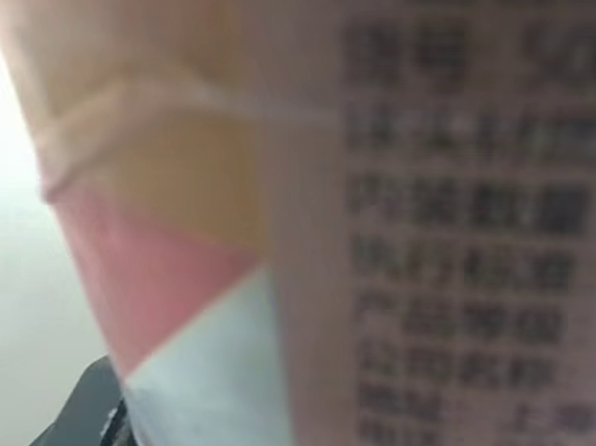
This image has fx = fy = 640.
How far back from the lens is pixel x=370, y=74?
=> About 3.9 centimeters.
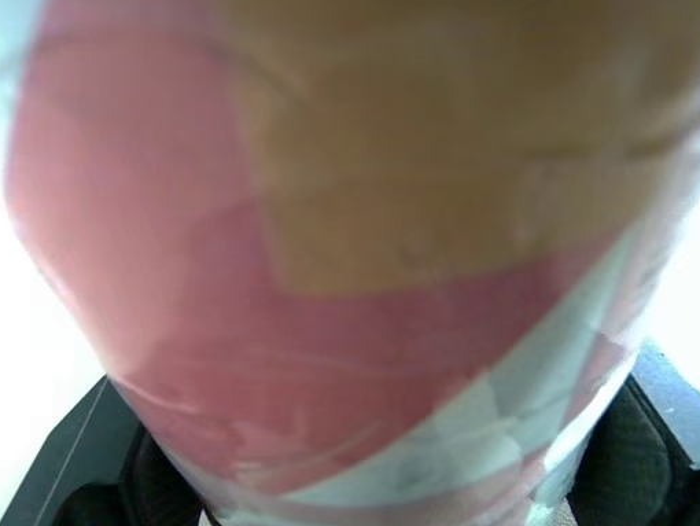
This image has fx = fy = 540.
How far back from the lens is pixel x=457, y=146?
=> About 4.2 centimeters.
